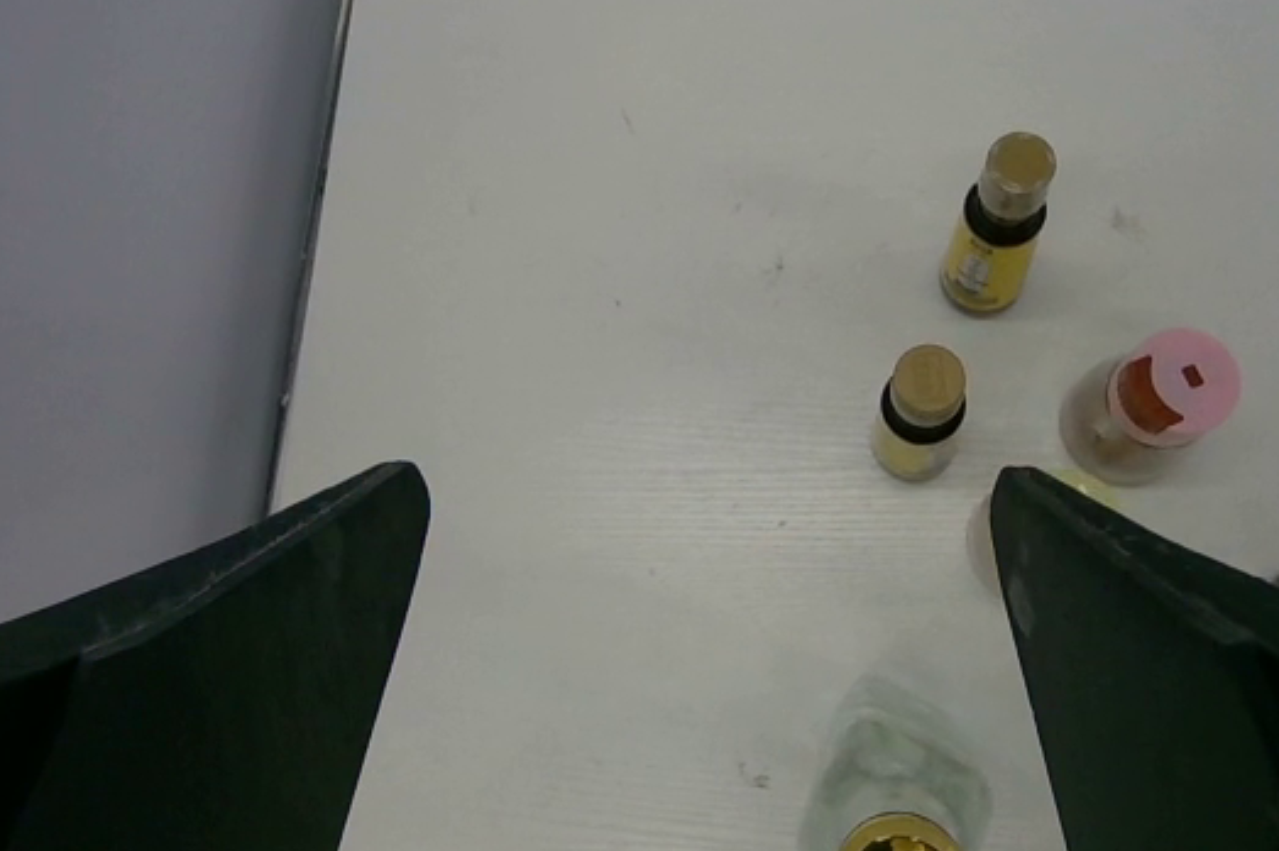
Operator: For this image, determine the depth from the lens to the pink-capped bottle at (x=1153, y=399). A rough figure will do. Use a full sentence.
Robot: The range from the camera to the pink-capped bottle at (x=1153, y=399) is 40cm.
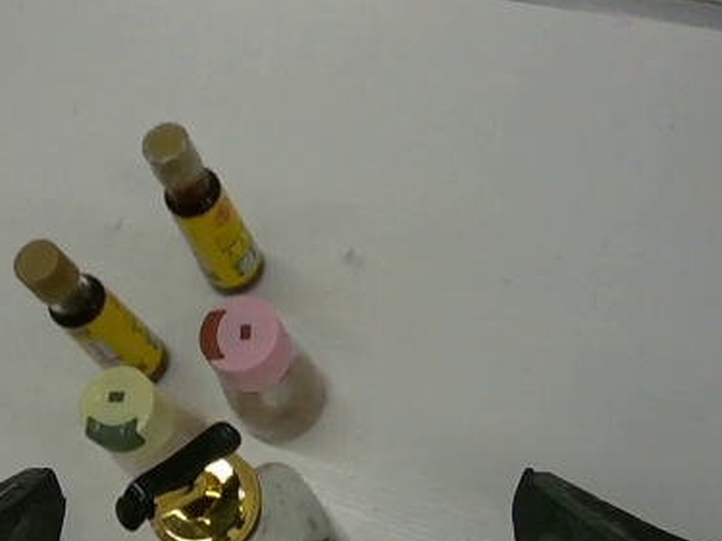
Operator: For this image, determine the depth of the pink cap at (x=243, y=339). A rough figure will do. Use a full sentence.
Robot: The range from the camera to the pink cap at (x=243, y=339) is 42cm.
